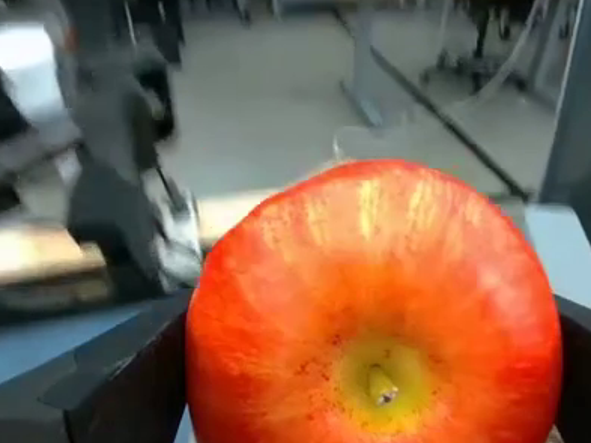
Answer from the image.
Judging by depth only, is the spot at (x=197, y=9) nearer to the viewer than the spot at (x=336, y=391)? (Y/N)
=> N
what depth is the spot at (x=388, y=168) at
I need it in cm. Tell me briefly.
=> Roughly 8.7 cm.
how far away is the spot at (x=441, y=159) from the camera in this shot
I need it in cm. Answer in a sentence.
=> The spot at (x=441, y=159) sits about 240.5 cm away.
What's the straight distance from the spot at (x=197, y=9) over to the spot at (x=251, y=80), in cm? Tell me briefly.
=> 138.4 cm or so.
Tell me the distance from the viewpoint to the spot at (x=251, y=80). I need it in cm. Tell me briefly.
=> Somewhere near 317.4 cm.
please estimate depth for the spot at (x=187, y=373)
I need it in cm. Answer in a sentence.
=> That's 8.9 cm.
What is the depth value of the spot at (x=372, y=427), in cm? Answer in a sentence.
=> It's 7.7 cm away.
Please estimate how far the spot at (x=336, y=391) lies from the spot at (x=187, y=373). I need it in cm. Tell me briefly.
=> Best guess: 2.9 cm.
